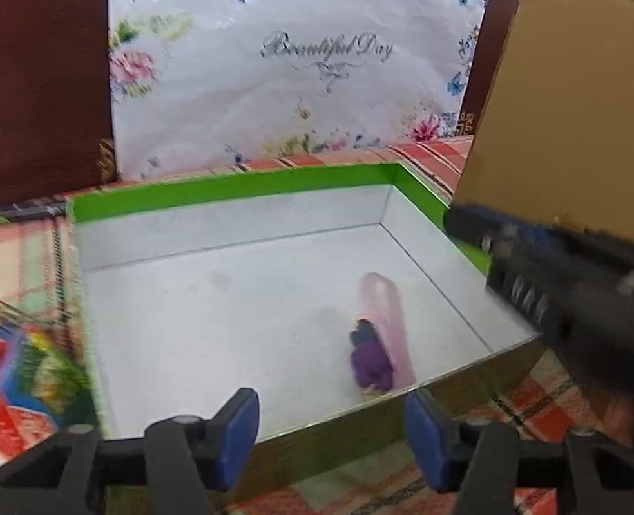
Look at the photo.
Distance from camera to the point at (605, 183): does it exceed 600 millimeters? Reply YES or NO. NO
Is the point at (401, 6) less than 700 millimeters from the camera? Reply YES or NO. YES
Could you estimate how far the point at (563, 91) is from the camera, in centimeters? I'd estimate 31.6 centimeters.
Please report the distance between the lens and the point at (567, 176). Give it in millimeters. 326 millimeters.
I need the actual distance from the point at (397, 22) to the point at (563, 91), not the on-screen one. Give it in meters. That's roughly 0.258 meters.
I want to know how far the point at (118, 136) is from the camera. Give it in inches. I'd say 16.8 inches.
